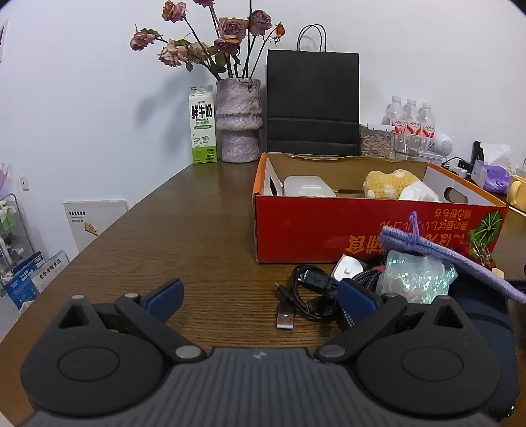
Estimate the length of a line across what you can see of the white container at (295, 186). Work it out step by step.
True size: about 6.4 cm
Opposite edges: (283, 185), (328, 186)
Apparent size = sqrt((328 - 283)^2 + (186 - 185)^2) = 45 px
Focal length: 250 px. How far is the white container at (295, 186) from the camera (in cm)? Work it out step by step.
Depth = focal length * true size / apparent size = 250 * 6.4 / 45 = 35.6 cm
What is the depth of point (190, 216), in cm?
35.9
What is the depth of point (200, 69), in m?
0.674
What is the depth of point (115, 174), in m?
0.849
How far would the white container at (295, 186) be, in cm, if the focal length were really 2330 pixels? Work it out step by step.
Depth = focal length * true size / apparent size = 2330 * 6.4 / 45 = 331.4 cm
